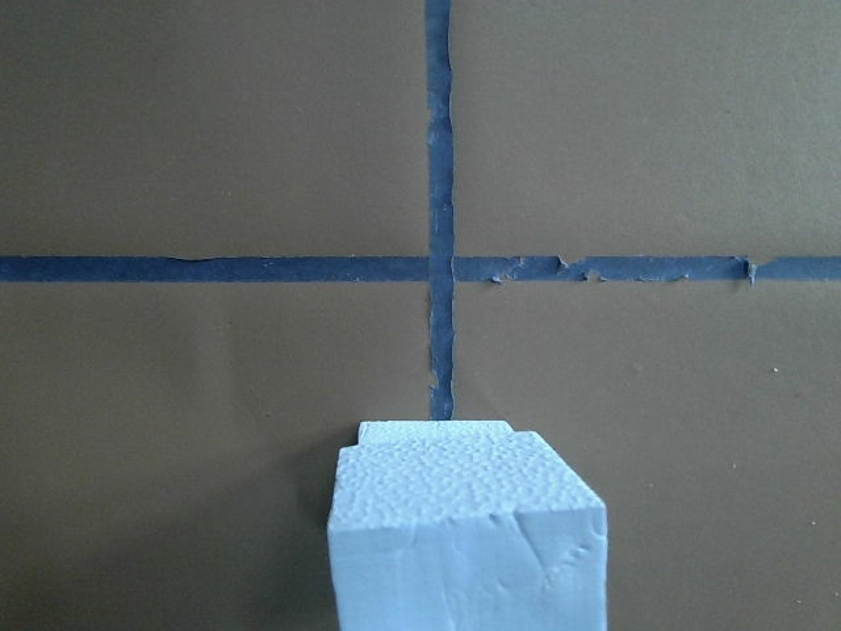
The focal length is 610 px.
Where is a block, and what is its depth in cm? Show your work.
Location: (463, 531)
Edge pixels: (329, 526), (606, 526)
Size in the image = 606 - 329 = 277 px
Actual size: about 6.8 cm
Distance from the camera = focal length * actual size / size in the image = 610 * 6.8 / 277 = 15.0 cm
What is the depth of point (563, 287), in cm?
24.6
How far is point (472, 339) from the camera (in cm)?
24.5
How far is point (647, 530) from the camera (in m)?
0.26
